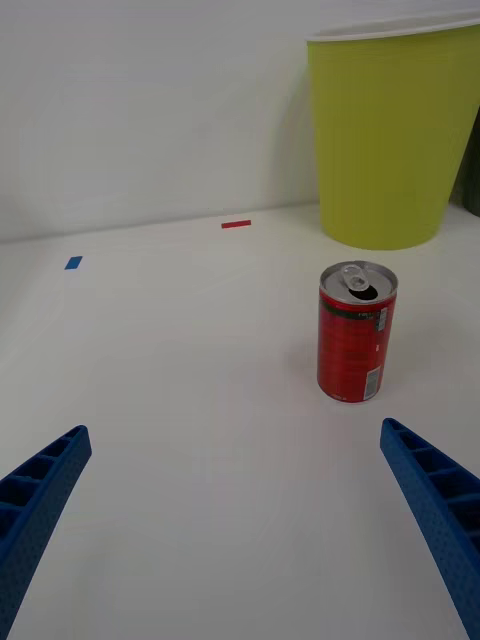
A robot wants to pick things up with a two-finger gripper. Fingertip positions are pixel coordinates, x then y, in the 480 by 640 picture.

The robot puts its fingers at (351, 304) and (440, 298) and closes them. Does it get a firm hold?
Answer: No

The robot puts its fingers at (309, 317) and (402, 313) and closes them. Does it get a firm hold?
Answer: Yes

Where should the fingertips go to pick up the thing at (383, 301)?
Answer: [[304, 310], [409, 318]]

